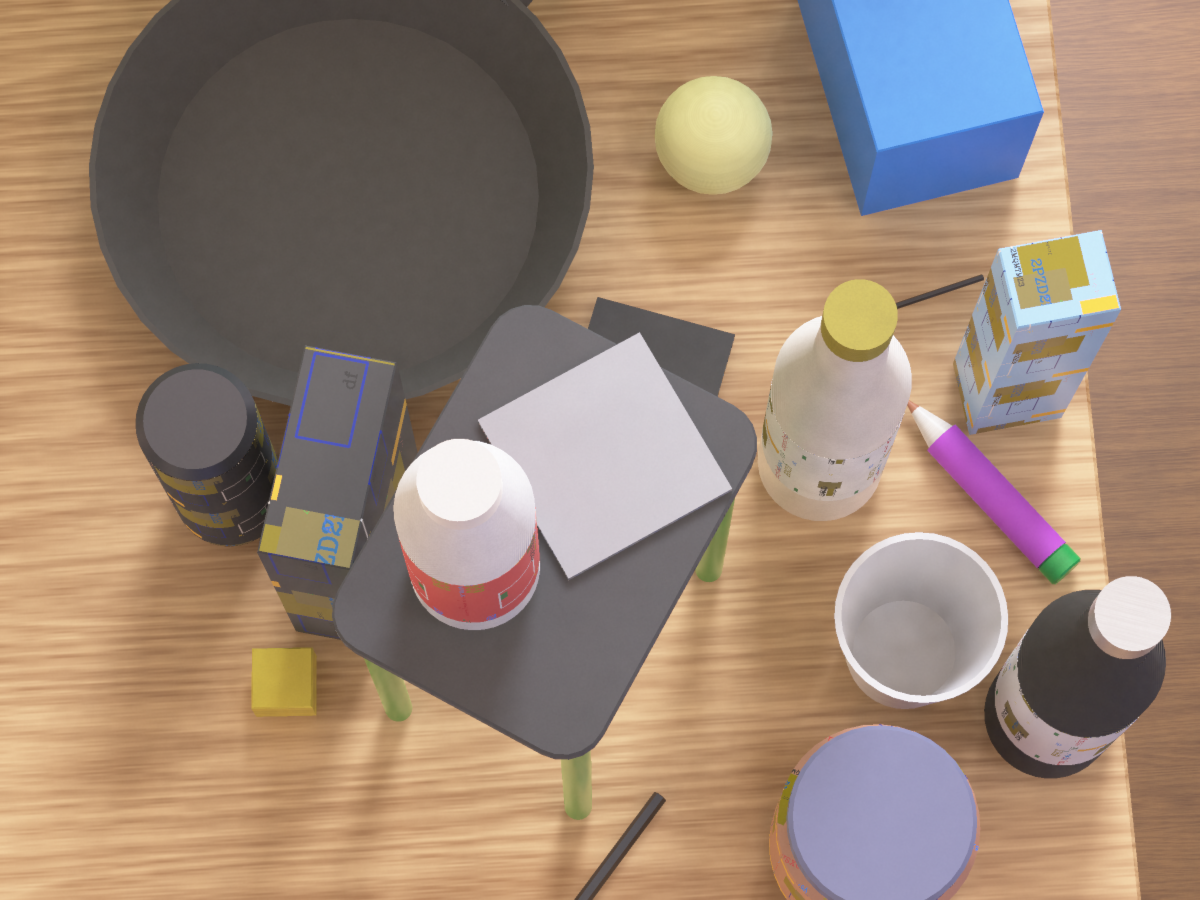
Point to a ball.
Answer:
(713, 135)

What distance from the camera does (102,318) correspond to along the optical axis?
145.5cm

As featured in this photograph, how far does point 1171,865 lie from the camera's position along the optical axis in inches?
86.35

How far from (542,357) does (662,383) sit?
0.05 meters

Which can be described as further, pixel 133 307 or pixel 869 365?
pixel 133 307

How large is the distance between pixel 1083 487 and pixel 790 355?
21.5 centimetres

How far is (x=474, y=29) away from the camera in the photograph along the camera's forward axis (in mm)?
1473

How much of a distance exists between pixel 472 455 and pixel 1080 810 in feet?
1.50

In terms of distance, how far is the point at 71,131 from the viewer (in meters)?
1.48

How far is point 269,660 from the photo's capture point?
1389 mm

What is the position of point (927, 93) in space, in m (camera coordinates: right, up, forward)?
(0.151, 0.165, 1.389)

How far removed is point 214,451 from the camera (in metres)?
1.30

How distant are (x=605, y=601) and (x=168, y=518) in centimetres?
31.9

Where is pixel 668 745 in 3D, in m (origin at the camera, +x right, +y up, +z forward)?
(0.032, -0.138, 1.401)

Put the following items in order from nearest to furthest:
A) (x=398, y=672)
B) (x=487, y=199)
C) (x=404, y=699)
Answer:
(x=398, y=672) < (x=404, y=699) < (x=487, y=199)

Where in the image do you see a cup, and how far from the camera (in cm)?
(920,620), 141.2 cm

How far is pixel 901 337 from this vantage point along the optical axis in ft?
4.76

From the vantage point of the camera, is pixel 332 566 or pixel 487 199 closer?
pixel 332 566

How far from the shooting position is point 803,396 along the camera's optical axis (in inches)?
50.41
